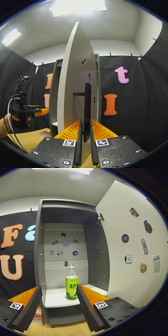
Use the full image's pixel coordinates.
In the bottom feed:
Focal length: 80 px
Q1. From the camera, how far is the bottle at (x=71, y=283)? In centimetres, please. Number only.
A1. 29.5

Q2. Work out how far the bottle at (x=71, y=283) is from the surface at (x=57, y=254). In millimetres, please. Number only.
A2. 307

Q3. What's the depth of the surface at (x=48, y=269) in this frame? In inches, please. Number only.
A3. 18.6

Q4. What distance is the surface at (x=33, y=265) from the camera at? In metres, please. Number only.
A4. 0.532

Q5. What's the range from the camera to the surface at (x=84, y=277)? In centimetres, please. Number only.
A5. 58.0

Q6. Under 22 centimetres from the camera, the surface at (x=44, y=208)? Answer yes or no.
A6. No.

